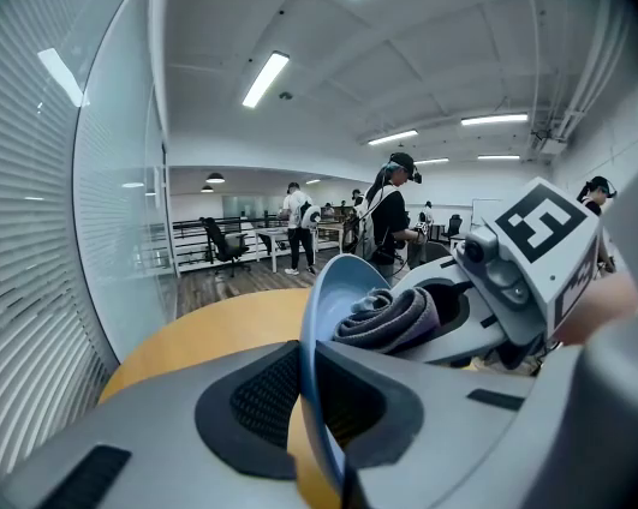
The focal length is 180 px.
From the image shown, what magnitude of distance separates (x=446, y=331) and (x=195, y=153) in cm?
400.8

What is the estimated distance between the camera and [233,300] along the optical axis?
0.735m

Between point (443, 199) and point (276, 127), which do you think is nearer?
point (276, 127)

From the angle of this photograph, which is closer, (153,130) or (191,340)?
(191,340)

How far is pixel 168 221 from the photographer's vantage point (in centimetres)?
247.9

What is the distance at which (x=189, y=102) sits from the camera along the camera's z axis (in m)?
2.287

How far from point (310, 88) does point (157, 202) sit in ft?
11.202

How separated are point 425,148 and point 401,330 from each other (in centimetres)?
725.7

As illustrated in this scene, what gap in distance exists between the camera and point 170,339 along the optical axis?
0.444 m

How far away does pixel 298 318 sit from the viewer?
2.110ft

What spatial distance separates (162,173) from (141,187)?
82.91 inches

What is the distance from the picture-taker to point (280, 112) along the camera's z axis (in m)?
3.455

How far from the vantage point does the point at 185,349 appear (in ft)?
1.369

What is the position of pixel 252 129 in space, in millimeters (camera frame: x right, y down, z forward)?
(-1356, -2706, 3255)

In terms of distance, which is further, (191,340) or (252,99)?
(252,99)

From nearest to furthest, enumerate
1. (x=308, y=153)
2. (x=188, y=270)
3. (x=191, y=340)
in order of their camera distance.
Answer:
(x=191, y=340), (x=188, y=270), (x=308, y=153)

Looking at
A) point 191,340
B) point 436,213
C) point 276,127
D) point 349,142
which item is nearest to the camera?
point 191,340

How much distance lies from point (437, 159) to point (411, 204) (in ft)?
6.011

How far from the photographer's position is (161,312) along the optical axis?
110.0cm

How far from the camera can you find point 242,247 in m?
2.997

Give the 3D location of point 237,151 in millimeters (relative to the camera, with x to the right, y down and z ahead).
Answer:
(-1630, -2120, 3180)

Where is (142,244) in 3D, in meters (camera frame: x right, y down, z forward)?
(-1.174, -0.067, 0.891)

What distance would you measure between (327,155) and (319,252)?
2661mm
